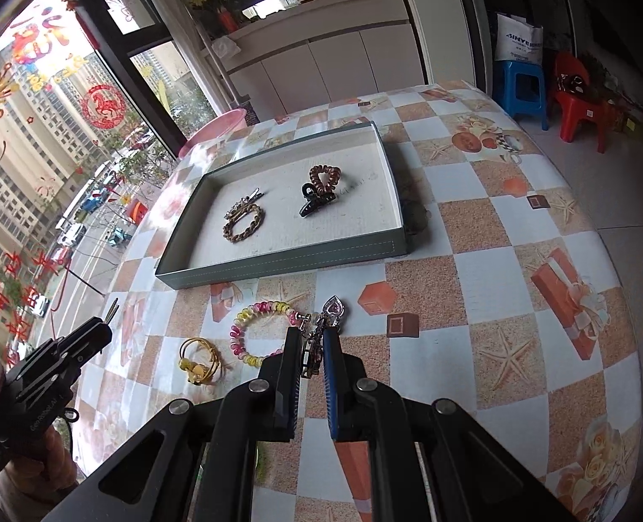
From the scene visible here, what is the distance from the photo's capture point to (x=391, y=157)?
12.44 inches

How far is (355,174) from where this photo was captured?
311 mm

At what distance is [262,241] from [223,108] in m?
1.530

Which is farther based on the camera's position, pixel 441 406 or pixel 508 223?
pixel 508 223

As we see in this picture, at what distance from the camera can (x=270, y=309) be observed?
0.773 feet

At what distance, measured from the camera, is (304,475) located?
0.142 metres

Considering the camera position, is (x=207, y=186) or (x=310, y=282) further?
(x=207, y=186)

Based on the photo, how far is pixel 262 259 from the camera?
0.778 ft

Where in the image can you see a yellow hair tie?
(198, 360)

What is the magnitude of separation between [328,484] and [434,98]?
1.850 feet

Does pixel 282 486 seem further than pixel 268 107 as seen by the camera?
No

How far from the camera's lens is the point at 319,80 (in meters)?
1.239

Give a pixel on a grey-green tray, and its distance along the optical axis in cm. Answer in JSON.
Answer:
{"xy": [274, 263], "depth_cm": 24.3}

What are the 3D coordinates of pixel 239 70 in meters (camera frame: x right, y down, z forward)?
(-0.461, -1.125, 1.162)

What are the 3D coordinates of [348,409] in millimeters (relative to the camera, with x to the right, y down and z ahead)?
(9, 44, 67)

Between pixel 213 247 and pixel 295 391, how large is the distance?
0.945ft

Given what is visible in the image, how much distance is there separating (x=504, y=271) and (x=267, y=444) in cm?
24.4

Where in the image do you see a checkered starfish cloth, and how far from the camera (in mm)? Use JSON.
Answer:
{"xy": [485, 252], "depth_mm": 200}

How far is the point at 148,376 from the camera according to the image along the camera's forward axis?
0.237m

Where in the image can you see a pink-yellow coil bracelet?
(259, 330)

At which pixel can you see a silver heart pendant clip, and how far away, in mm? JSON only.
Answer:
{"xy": [323, 333], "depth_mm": 116}

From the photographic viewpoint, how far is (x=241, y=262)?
0.797 feet
